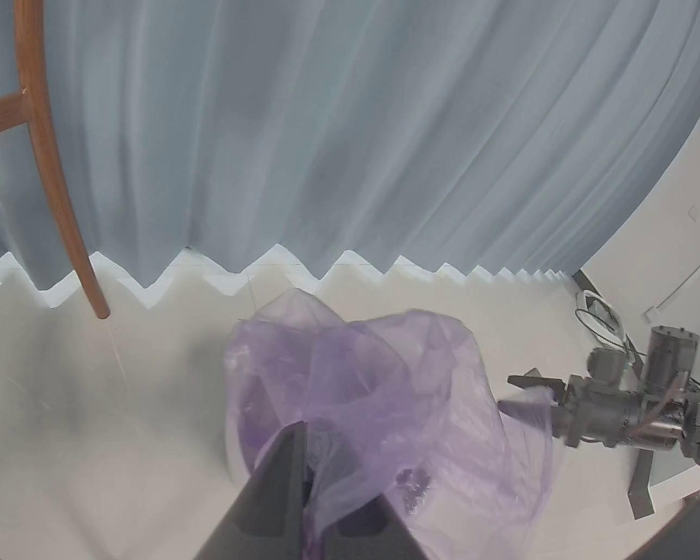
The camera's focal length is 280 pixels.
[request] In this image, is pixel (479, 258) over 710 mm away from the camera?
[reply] Yes
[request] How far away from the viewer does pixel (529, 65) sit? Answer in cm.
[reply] 41.3 cm
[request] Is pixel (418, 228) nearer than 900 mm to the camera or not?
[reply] Yes
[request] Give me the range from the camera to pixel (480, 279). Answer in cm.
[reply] 108.0 cm
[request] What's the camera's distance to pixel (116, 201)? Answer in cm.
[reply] 30.6 cm
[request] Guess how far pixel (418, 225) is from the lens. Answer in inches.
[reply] 26.2 in
